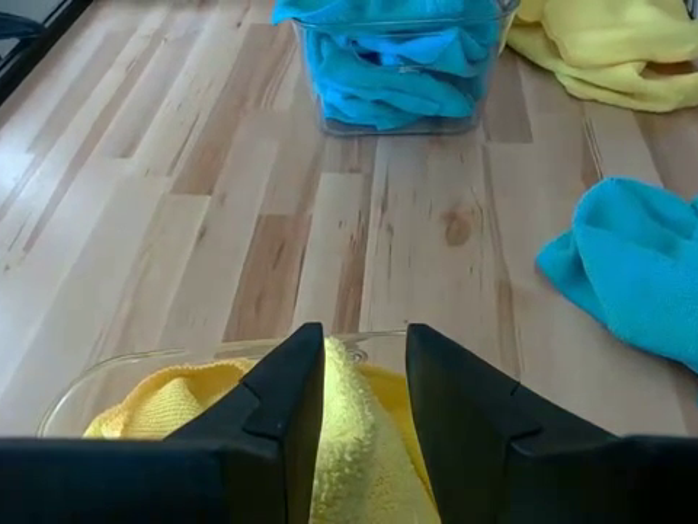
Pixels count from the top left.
Q1. I need the actual distance from point (67, 131) to point (23, 408), not the on-screen one.
A1. 29.0 cm.

Q2. I need the actual distance from point (362, 188) to point (492, 50), not the on-screen one.
A2. 15.2 cm.

Q3. I need the actual distance from point (356, 297) to point (461, 157), not the on-screen one.
A3. 16.3 cm.

